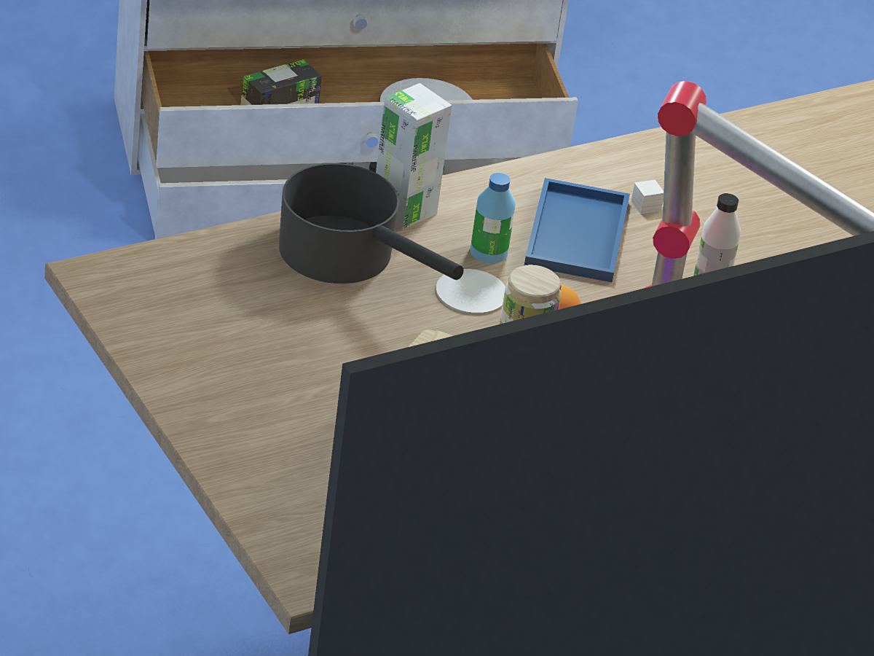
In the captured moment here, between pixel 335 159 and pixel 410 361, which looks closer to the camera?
pixel 410 361

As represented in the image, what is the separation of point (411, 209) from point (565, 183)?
0.267 meters

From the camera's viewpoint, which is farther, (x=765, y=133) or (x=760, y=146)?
(x=765, y=133)

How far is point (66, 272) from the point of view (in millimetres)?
4270

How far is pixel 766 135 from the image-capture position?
4.754m

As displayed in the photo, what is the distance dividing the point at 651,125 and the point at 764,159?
84.33 inches

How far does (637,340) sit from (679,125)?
22.80 inches

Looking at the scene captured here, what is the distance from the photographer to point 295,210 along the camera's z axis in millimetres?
4403

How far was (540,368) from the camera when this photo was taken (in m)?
3.568

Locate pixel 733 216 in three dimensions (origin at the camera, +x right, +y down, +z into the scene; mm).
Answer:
(425, -160, 4302)

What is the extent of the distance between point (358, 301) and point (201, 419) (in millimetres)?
360

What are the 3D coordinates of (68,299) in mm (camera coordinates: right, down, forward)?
(-521, -40, 4230)

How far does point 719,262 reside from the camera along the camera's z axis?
4331 mm

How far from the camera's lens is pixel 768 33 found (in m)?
6.577

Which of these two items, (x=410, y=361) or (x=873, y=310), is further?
(x=873, y=310)

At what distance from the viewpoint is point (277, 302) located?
14.003ft

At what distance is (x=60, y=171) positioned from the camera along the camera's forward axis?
230.99 inches
